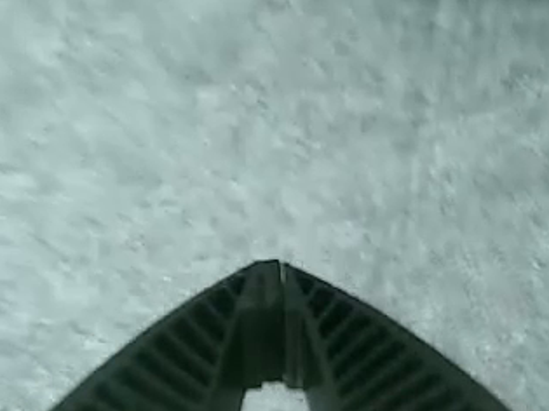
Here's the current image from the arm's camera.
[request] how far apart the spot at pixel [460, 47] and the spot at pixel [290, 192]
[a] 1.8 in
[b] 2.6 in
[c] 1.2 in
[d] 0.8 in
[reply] [b] 2.6 in
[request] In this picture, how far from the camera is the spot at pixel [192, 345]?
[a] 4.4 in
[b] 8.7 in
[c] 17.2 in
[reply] [a] 4.4 in
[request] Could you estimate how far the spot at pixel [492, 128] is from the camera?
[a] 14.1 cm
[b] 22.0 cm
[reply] [b] 22.0 cm
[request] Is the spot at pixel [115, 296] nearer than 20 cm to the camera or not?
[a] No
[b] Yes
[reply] [a] No
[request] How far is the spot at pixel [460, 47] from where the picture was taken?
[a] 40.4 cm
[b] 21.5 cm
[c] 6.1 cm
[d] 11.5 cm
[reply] [b] 21.5 cm
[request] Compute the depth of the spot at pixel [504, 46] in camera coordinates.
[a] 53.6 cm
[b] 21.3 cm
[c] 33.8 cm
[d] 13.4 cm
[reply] [b] 21.3 cm
